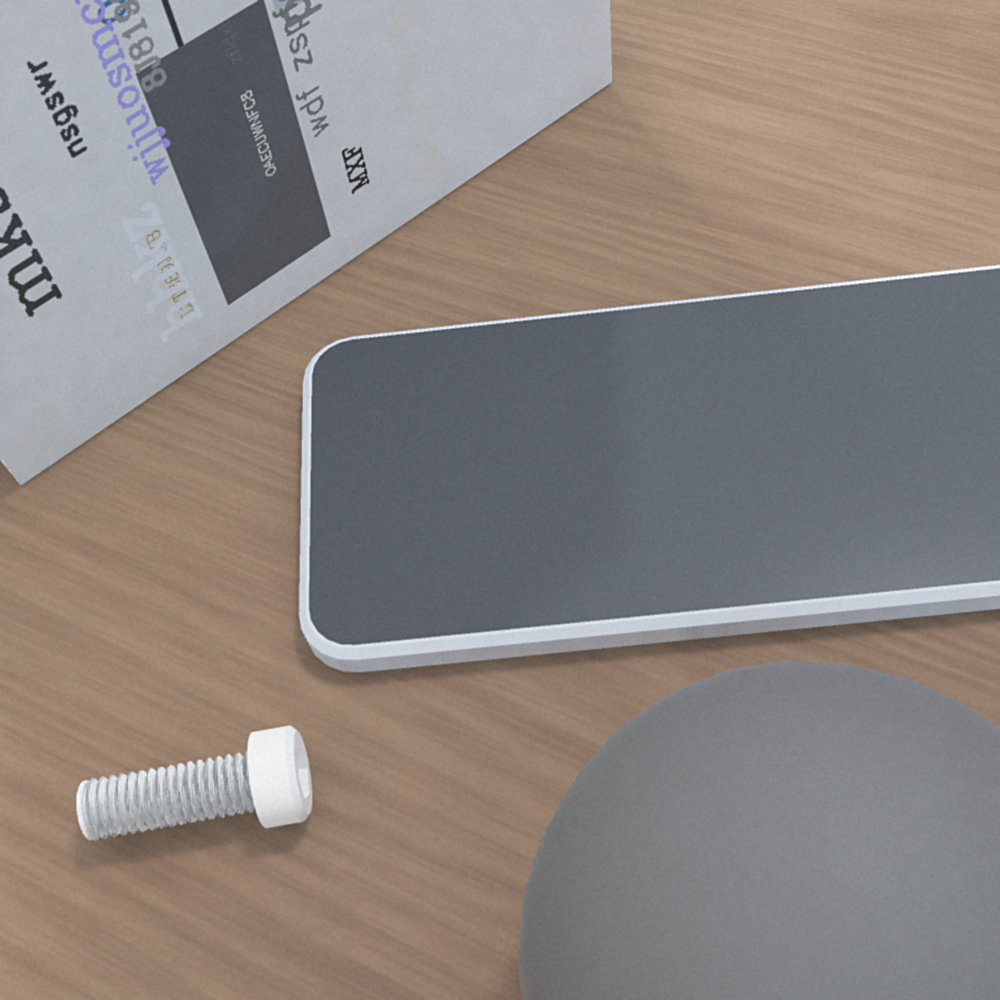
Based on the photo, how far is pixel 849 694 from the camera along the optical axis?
158 mm

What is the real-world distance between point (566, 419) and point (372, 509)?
0.040m

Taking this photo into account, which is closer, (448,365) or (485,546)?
(485,546)

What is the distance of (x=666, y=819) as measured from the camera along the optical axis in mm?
149

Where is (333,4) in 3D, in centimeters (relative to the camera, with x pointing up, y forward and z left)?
(8.9, 24.3, 3.0)

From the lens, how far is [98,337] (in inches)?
10.06

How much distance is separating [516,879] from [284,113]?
14.3cm

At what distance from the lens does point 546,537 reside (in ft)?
0.788

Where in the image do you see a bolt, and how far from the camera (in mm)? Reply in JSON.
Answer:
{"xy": [204, 790], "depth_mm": 218}

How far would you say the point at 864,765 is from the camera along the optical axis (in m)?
0.147

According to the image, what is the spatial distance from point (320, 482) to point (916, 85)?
16.3 centimetres

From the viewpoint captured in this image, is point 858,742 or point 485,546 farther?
point 485,546

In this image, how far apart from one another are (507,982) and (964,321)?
147 millimetres

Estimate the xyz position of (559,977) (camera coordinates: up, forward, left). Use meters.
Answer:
(-0.054, 0.153, -0.007)

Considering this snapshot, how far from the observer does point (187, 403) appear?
274mm

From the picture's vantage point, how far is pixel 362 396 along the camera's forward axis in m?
0.261

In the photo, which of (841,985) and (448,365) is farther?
(448,365)

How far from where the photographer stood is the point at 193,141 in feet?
0.792
